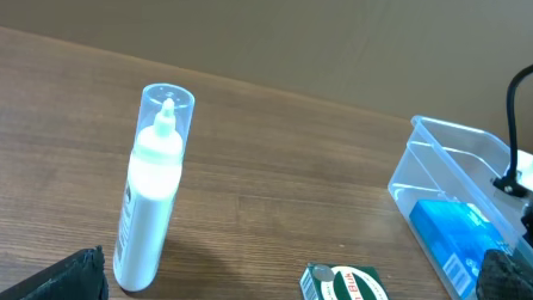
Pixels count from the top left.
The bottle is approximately 2.8 centimeters in width.
